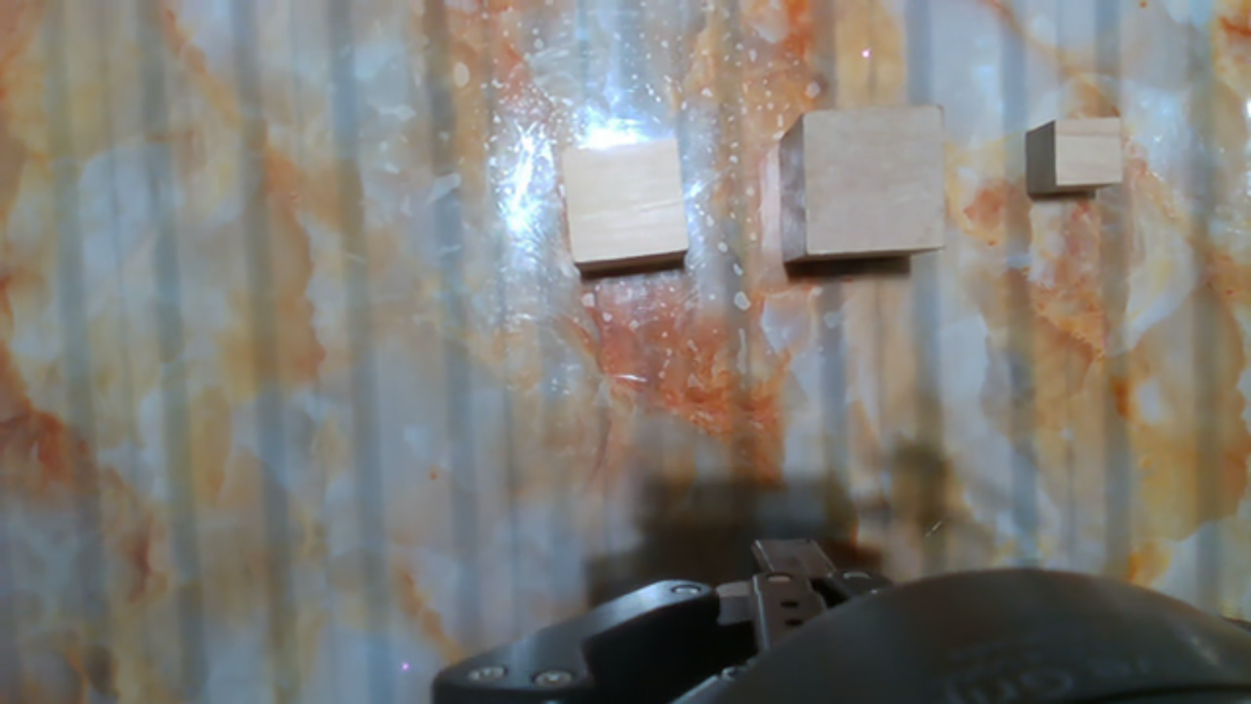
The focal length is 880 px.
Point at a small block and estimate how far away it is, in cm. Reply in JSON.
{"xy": [1074, 155], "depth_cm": 39.3}
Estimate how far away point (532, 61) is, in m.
0.42
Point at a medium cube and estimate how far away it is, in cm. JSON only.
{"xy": [626, 202], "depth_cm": 37.4}
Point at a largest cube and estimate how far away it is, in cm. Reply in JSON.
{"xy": [859, 184], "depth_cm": 36.2}
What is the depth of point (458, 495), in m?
0.43
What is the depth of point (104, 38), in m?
0.42
